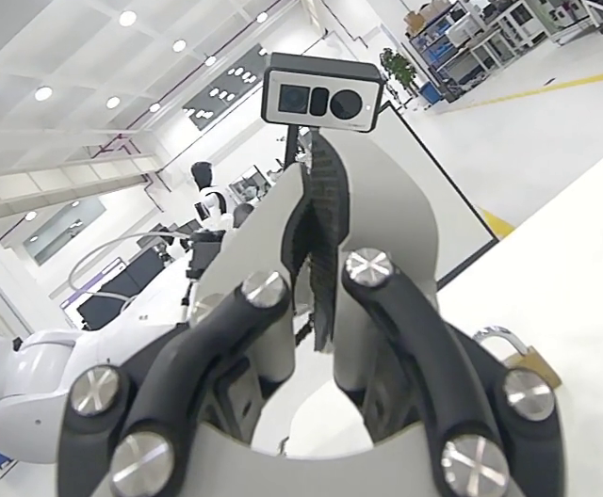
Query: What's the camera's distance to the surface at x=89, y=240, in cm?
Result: 640.6 cm
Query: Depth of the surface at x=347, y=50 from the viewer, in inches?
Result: 258.8 in
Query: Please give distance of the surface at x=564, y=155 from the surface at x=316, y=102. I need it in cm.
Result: 290.0 cm
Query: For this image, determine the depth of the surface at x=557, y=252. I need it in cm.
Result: 47.8 cm
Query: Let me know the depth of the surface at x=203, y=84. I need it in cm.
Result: 663.0 cm
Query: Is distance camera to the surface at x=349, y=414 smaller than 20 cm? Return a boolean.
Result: False
